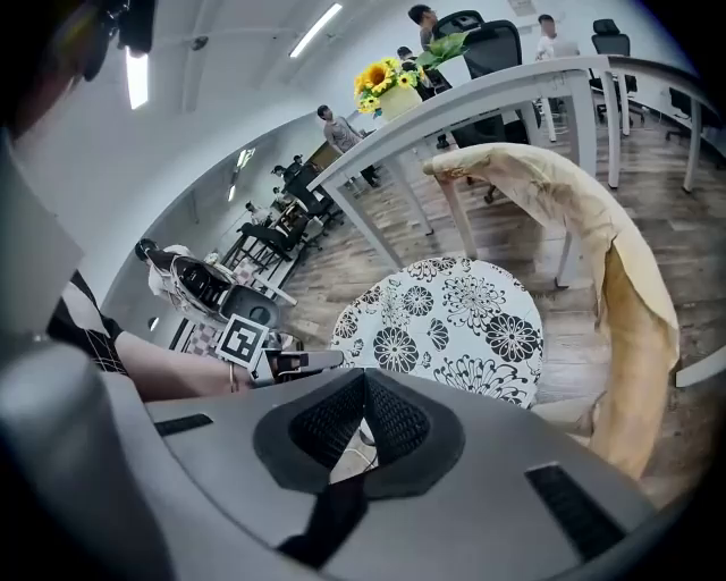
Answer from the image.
What's the depth to the spot at pixel (469, 153)?
[A] 10.3 centimetres
[B] 27.4 centimetres
[C] 16.7 centimetres
[D] 44.7 centimetres
=> C
What's the depth to the spot at pixel (226, 259)?
[A] 341.6 centimetres
[B] 209.2 centimetres
=> B
What's the depth to the spot at pixel (302, 258)?
[A] 152.5 centimetres
[B] 287.3 centimetres
=> B
